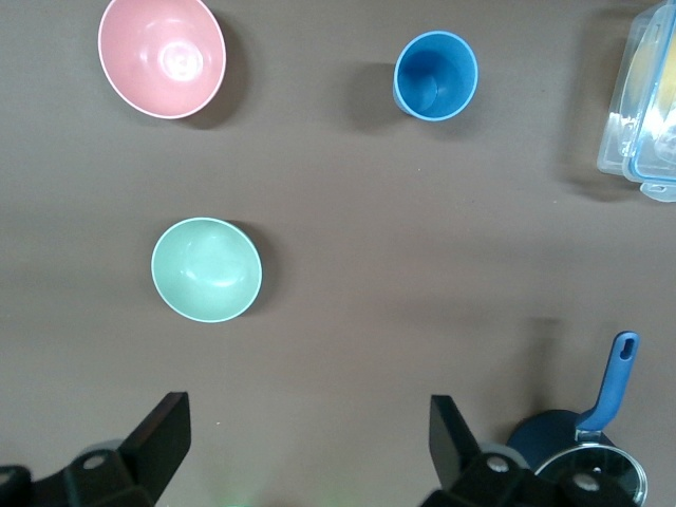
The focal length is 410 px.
Of point (175, 305) and point (427, 400), which sits deeper in the scene? Reply in plain English. Answer: Point (427, 400).
what is distance of point (401, 29) to the camera
(in centimetres) No need to be exact. Reply in plain English. Answer: I'd say 49 centimeters.
Which is the closer of the two, point (658, 80) or point (174, 333)? Reply in plain English. Answer: Point (658, 80) is closer.
Find the distance between point (358, 44) and the camera. (in centimetres) No need to be exact. Reply in plain English. Answer: It's roughly 49 centimeters from the lens.
distance camera point (43, 59)
(in centimetres) No need to be exact. Reply in plain English. Answer: Depth: 49 centimeters.
If you measured straight from point (427, 400) to point (658, 80) with a ruler, what would you get in centimetres? No need to be exact. Reply in plain English. Answer: My estimate is 50 centimeters.
Taking depth into account, what's the distance between point (175, 305) and point (401, 29) in centimetres? No need to be exact. Reply in plain English. Answer: Roughly 44 centimeters.
